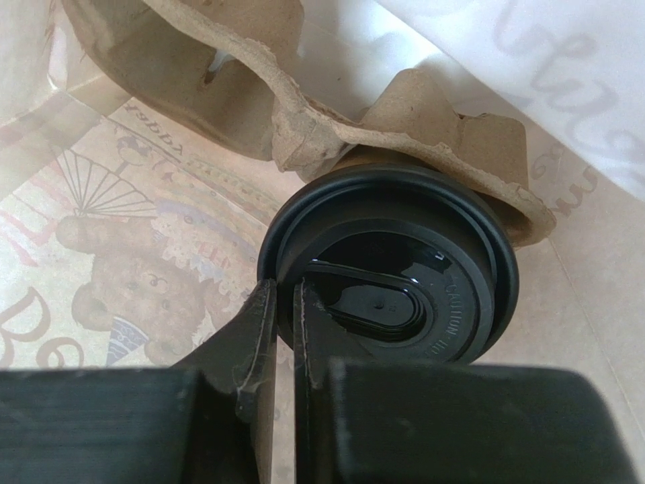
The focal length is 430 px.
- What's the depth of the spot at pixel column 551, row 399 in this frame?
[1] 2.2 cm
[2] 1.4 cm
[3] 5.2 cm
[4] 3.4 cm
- 4
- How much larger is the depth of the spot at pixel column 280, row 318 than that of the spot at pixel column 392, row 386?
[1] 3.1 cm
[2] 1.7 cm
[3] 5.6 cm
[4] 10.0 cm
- 4
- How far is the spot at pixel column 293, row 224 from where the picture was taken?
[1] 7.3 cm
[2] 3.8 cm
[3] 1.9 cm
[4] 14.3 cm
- 4
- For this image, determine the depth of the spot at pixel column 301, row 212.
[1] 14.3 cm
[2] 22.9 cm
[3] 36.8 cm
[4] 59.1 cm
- 1
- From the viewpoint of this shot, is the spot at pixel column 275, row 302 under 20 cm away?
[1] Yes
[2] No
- 1
